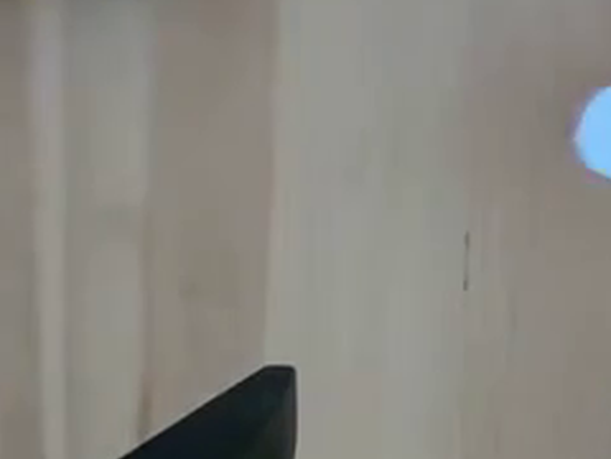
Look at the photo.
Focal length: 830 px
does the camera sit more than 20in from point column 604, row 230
nope
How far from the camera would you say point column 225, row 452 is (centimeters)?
7.9cm
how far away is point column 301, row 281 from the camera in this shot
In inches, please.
12.2in
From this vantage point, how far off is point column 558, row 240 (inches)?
11.1in
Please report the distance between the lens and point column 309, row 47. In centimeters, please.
29.2cm
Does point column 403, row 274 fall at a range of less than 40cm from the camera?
yep
